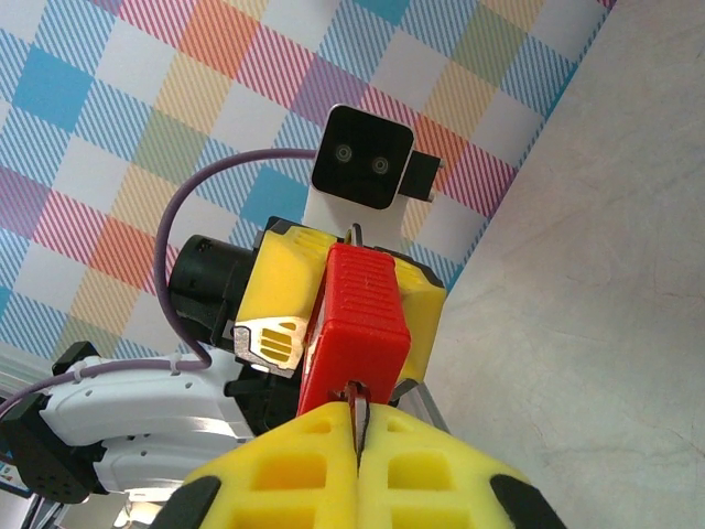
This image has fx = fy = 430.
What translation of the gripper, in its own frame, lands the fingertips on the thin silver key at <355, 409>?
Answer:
Right: 0.0 cm / up: 0.9 cm / back: 0.3 cm.
